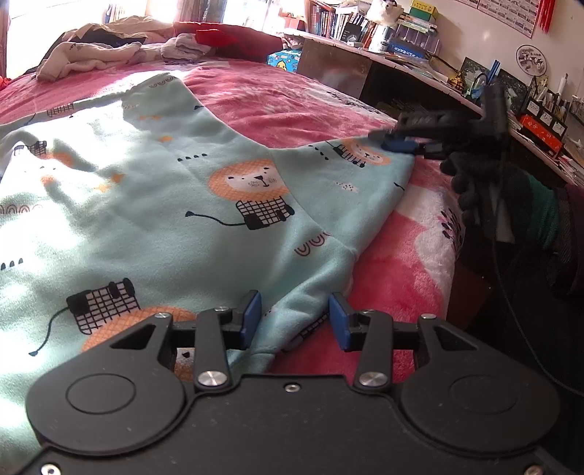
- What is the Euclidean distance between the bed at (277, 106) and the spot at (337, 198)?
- approx. 23.8 cm
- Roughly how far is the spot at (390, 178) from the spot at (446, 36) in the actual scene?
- approx. 149.6 cm
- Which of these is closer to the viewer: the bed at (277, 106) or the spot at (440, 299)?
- the spot at (440, 299)
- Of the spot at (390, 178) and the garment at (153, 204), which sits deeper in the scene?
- the spot at (390, 178)
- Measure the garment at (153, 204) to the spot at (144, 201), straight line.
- approx. 0.8 cm
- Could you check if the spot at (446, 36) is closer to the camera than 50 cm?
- no
